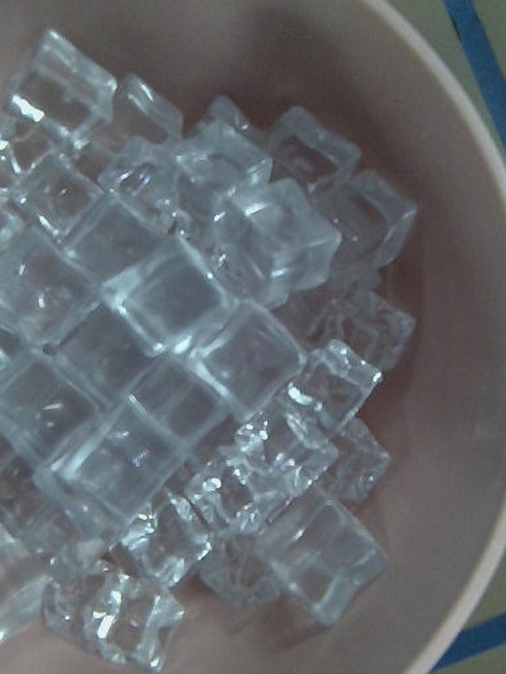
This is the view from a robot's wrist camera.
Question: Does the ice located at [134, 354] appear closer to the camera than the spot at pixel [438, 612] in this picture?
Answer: nope

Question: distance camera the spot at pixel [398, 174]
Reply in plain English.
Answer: About 0.160 metres from the camera.

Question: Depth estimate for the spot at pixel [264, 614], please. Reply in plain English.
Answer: About 0.168 metres.

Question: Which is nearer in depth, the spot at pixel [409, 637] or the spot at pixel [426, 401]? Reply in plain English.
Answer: Going with the spot at pixel [409, 637].

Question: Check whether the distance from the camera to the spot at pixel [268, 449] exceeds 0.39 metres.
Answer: nope

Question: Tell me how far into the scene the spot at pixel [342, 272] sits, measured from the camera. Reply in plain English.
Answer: Close to 0.168 metres.

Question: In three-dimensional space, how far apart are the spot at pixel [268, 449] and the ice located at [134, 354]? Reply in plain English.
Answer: Close to 0.044 metres.

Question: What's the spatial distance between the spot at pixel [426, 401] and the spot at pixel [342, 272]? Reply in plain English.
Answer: Straight line: 0.041 metres.

